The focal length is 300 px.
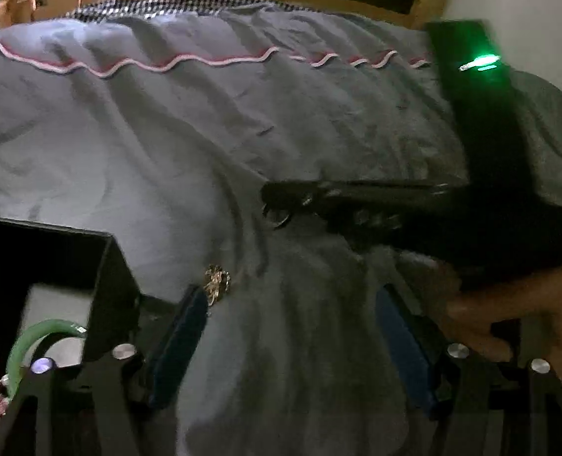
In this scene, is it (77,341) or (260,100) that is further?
(260,100)

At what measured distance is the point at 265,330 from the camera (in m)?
0.177

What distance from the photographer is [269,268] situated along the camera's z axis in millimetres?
203

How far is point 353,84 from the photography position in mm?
334

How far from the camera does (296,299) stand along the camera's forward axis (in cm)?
19.2

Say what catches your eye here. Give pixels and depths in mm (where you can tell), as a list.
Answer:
- grey duvet [148, 145]: 222 mm
- gold trinket [217, 279]: 191 mm
- black jewelry box [108, 264]: 119 mm
- green bangle [30, 335]

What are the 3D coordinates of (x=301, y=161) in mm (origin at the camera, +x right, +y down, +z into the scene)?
(17, -55, 249)

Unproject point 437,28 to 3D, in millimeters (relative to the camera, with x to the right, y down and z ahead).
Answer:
(62, -80, 91)

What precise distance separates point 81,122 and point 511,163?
308 millimetres

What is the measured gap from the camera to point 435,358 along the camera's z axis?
0.071 m

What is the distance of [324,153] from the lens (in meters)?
0.258

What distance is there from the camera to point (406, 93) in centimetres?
36.9

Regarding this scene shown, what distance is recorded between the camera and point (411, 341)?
8.1 cm

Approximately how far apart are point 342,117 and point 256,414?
0.272m

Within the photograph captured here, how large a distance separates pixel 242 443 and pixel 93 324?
0.096m

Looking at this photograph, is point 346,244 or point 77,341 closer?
point 77,341

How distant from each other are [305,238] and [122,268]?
126 millimetres

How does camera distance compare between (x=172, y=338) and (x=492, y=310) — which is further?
(x=492, y=310)
